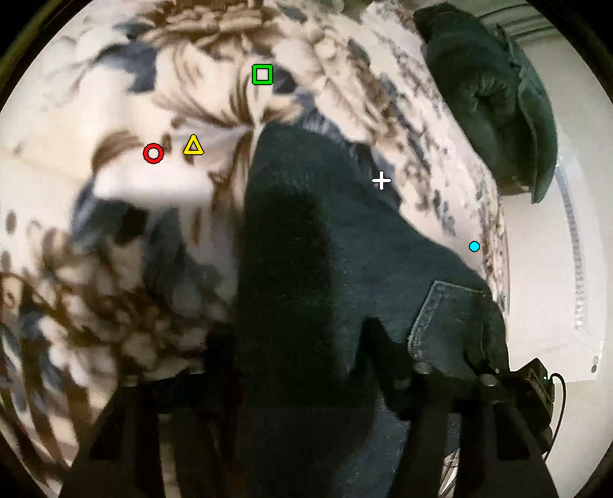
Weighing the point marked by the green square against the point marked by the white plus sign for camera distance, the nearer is the point marked by the green square.
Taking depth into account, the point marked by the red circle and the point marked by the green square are 10.9 cm apart.
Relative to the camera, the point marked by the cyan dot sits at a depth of 35.4 cm.
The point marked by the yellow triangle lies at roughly 11.0 cm from the camera.
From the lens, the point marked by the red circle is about 9.6 cm away.
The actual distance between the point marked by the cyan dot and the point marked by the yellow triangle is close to 44.9 cm.
